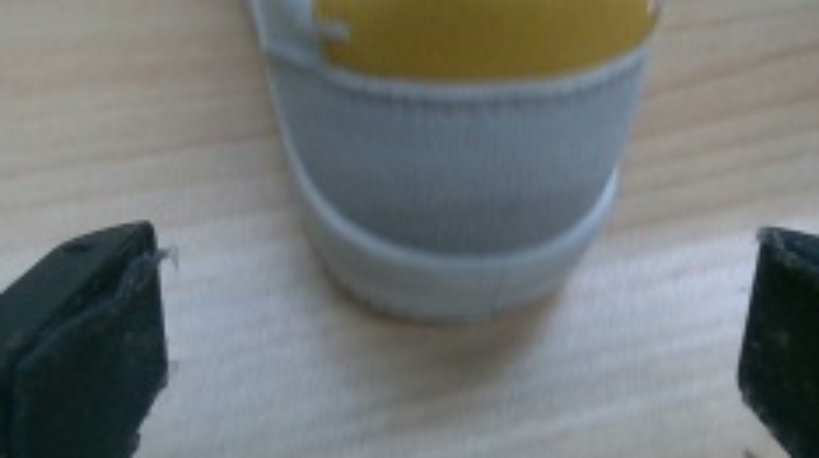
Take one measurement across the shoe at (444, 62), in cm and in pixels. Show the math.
Actual span: about 5.4 cm
Edge pixels: (267, 62), (642, 62)
Span in the image = 642 - 267 = 375 px
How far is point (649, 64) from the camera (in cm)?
18.1
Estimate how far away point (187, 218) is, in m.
0.151
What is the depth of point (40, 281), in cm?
8.0
